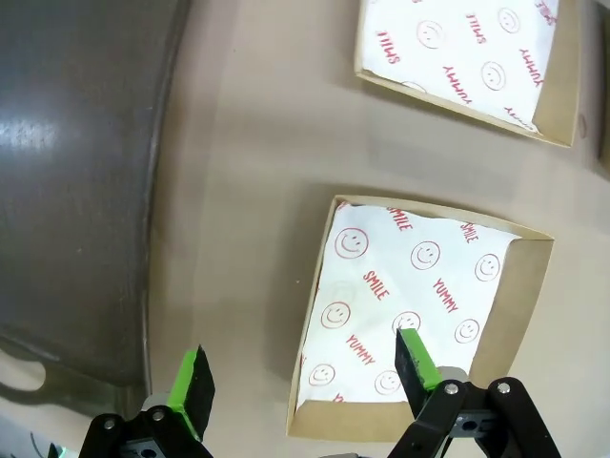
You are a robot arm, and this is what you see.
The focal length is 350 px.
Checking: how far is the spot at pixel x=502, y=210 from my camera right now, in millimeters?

Close to 186 millimeters.

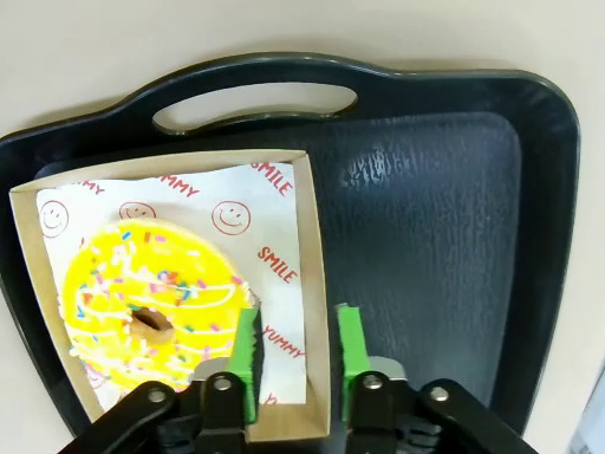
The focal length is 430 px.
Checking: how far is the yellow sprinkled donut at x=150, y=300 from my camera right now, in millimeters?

Close to 174 millimeters.

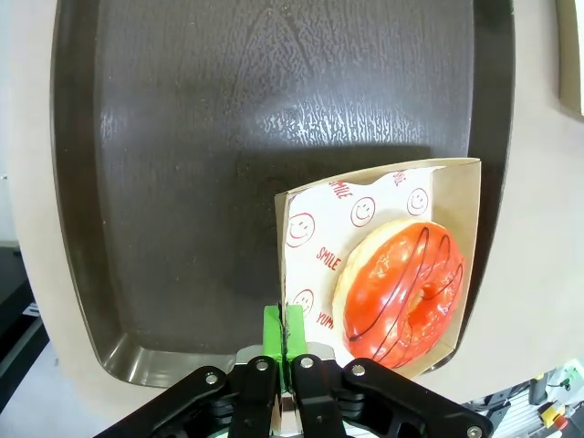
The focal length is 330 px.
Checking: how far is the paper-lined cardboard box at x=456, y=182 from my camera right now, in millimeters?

Close to 184 millimeters.

